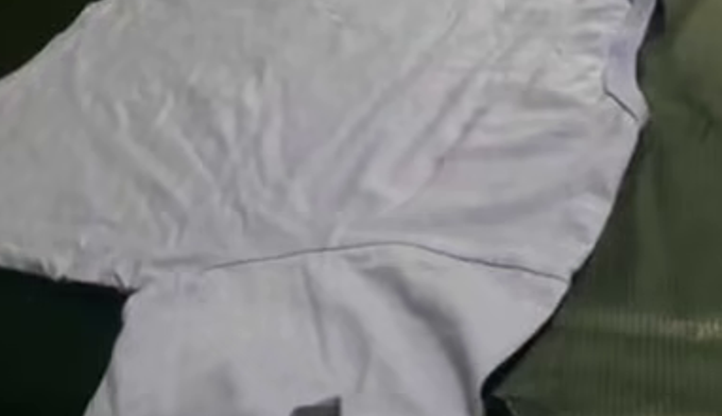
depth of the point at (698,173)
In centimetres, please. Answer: 27.1 cm.
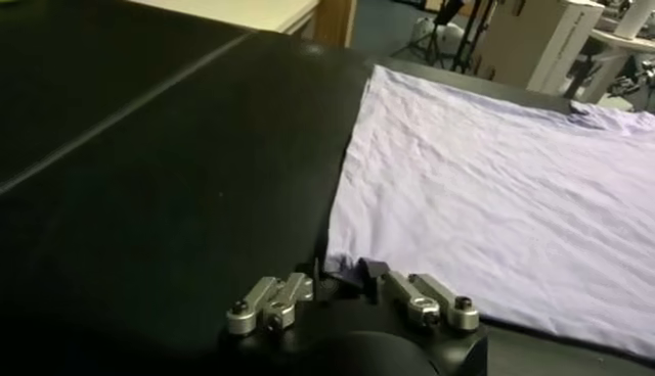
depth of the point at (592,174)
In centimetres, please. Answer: 38.5 cm.
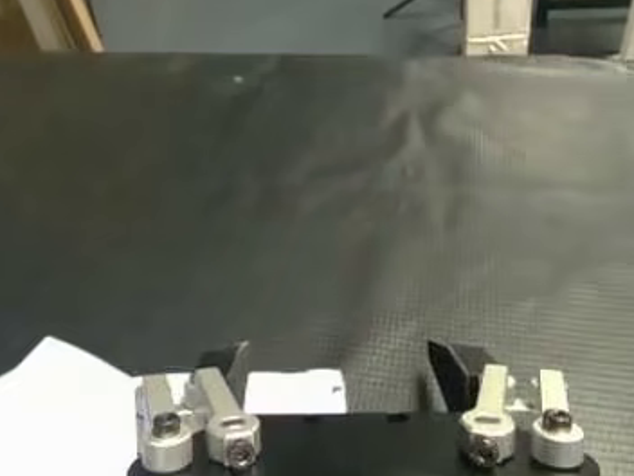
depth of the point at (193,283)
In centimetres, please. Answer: 29.3 cm.
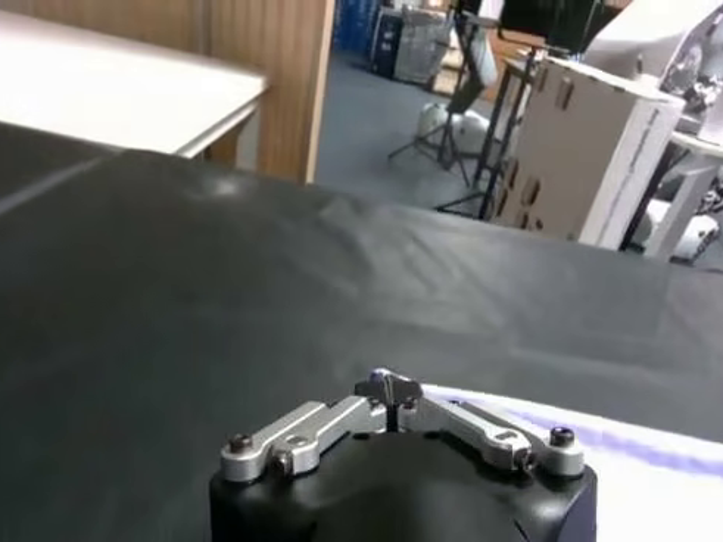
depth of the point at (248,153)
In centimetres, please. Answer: 103.1 cm.
